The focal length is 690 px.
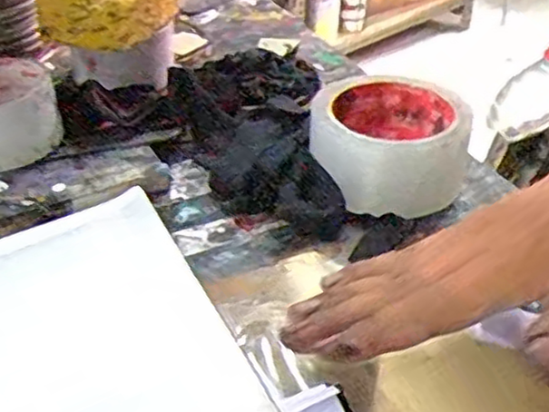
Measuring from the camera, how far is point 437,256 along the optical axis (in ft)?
1.026

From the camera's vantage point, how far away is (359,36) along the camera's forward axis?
226.6 cm

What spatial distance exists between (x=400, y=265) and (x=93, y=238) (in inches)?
7.36

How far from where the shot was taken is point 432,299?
0.288 meters

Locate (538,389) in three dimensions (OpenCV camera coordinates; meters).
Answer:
(0.117, 0.081, 0.314)

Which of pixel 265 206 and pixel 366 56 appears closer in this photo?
pixel 265 206

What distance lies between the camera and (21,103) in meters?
0.428

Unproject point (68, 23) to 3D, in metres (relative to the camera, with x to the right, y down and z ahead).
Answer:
(-0.140, -0.124, 0.463)

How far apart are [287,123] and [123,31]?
5.07 inches

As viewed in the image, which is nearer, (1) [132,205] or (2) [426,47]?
(1) [132,205]

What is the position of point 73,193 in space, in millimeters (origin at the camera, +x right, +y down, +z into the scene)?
(-126, -8, 428)

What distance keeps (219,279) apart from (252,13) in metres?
0.384

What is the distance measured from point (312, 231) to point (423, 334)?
146mm

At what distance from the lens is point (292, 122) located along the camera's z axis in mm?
483

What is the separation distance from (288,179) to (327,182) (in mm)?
25

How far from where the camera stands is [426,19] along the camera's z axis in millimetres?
2542

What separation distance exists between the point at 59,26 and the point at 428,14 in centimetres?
226.7

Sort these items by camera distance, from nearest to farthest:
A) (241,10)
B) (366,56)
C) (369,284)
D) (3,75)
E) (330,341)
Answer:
(330,341) < (369,284) < (3,75) < (241,10) < (366,56)

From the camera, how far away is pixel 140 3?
1.552 ft

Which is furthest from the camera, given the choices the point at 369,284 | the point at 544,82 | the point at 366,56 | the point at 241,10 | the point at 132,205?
the point at 366,56

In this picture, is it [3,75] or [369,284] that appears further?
[3,75]

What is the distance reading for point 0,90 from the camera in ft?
1.579

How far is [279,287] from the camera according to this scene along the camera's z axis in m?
0.382
